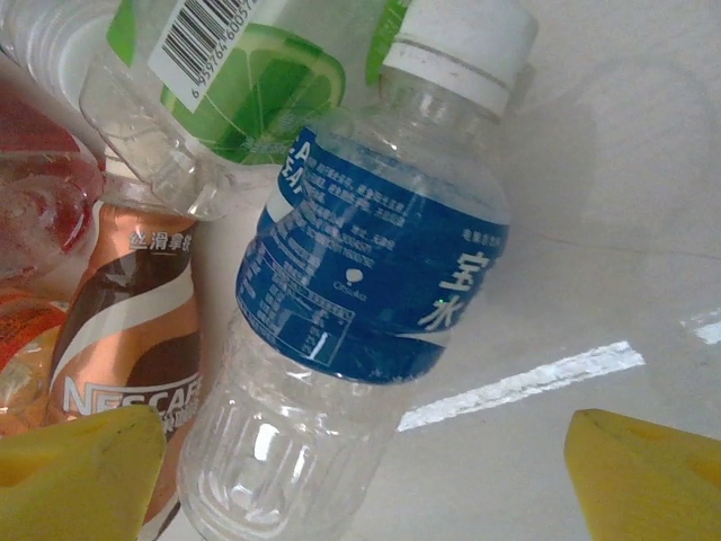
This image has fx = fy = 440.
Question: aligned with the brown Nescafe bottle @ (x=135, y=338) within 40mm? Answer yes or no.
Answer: No

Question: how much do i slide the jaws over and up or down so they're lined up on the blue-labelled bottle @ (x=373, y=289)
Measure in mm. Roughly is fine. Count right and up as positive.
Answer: (2, 27)

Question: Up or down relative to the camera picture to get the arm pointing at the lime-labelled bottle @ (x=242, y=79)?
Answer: up

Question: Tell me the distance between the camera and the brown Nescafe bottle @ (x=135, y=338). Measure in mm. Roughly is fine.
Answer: 153

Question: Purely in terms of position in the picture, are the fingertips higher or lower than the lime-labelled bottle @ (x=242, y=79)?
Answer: Lower

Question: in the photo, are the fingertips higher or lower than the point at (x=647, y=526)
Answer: Higher

